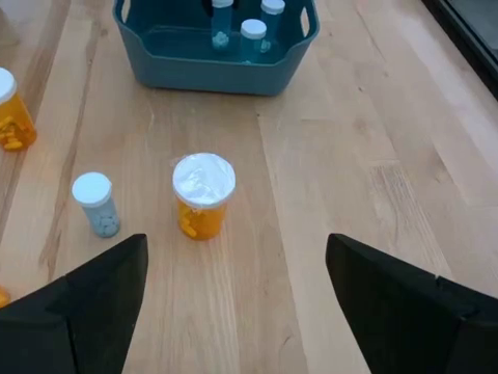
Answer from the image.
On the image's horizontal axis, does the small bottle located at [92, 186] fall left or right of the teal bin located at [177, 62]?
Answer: left
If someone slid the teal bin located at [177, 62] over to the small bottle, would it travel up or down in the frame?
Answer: down
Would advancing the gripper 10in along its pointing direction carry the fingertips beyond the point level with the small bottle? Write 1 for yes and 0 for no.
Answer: 1
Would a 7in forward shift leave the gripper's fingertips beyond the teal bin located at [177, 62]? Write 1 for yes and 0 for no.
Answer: 0
